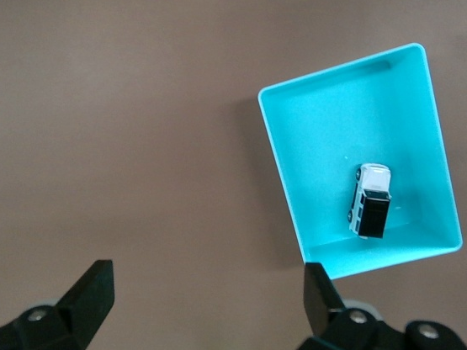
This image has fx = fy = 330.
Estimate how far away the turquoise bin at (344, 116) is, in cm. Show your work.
True span ≈ 25.8 cm
Edges: (283, 184), (442, 145)
Apparent span = √((442 − 283)² + (184 − 145)²) = 164 px
Distance from the camera = focal length × true span / apparent span = 330 × 25.8 / 164 = 51.9 cm
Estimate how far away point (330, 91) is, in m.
0.56
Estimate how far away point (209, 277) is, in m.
0.64
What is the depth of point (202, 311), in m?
0.65
